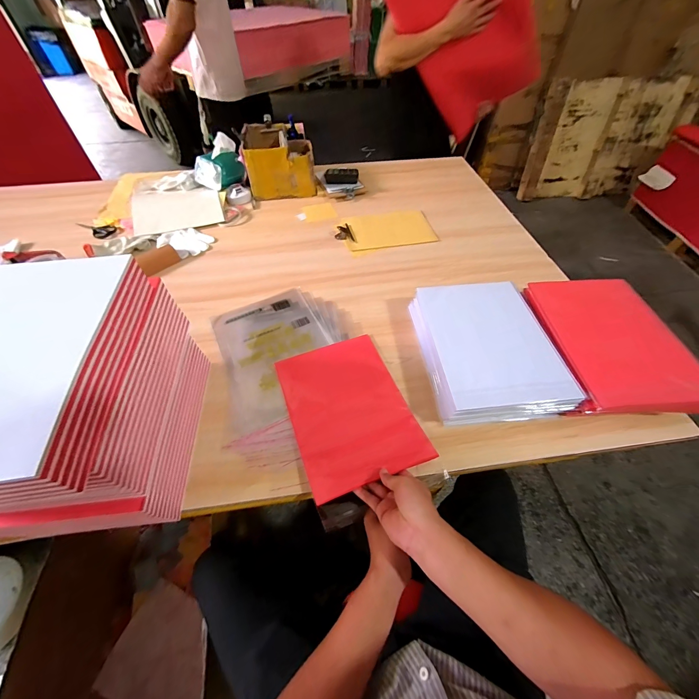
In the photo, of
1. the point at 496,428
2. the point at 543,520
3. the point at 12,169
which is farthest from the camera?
the point at 12,169

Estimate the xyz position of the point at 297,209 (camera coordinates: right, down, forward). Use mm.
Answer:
(-169, -452, 1007)

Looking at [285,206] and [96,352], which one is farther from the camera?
[285,206]

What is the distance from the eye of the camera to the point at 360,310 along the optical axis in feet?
2.389

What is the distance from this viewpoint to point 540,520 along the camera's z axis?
114.1 centimetres

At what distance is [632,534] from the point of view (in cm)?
111.9

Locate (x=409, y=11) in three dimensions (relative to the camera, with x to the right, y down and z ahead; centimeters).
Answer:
(19.7, -110.8, 101.9)

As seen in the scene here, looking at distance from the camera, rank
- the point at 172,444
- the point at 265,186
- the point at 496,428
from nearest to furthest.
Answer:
the point at 172,444 < the point at 496,428 < the point at 265,186

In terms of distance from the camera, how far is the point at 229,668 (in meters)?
0.515

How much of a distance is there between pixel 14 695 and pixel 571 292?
134.8 centimetres

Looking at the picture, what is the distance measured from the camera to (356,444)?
54.1 cm

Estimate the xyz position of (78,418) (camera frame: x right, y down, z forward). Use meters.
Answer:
(-0.263, 0.067, 0.302)

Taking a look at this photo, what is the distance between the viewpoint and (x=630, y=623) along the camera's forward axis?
0.993m

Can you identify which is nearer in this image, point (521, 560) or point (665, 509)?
point (521, 560)

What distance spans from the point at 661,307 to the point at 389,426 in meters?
2.154

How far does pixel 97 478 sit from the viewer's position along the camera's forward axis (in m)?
0.319

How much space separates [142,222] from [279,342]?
0.636 m

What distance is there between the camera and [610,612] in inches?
39.41

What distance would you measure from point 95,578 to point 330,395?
2.644 feet

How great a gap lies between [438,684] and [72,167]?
7.949 ft

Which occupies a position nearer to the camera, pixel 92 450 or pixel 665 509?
pixel 92 450

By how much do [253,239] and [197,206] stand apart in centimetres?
24.0

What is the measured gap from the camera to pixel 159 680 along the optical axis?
2.763ft
